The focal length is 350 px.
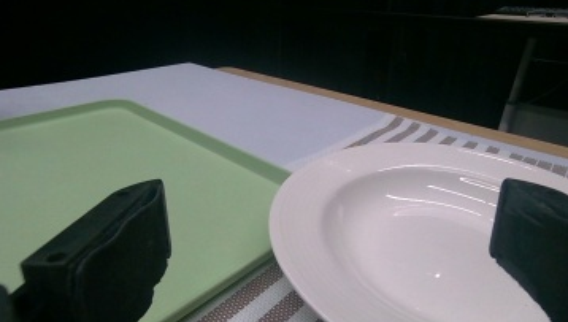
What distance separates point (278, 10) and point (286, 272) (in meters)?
1.433

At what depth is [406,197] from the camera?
0.258m

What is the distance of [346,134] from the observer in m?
0.400

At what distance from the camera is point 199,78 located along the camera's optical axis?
0.654m

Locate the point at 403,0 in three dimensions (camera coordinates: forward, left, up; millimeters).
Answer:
(1715, -601, 802)

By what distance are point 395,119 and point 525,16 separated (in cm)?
112.6

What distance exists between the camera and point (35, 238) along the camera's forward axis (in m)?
0.231

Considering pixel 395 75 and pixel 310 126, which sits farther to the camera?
pixel 395 75

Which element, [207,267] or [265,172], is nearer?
[207,267]

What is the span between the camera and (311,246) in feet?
0.598

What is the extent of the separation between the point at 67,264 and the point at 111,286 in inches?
0.49

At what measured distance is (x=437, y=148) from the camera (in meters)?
0.280

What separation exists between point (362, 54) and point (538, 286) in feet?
5.584

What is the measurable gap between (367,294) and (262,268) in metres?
0.071

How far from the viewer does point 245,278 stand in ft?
0.658

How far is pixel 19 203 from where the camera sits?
0.878 ft

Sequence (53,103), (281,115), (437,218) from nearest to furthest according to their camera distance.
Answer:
(437,218) → (281,115) → (53,103)

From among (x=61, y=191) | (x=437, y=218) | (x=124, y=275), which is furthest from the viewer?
(x=61, y=191)

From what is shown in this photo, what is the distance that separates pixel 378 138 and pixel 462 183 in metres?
0.140

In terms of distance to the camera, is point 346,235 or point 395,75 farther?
point 395,75

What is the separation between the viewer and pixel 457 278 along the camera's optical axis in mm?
192

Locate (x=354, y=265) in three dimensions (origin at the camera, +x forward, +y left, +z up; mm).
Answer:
(194, -40, -60)

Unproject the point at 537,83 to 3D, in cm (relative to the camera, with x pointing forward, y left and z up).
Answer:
(150.3, -113.8, 35.0)
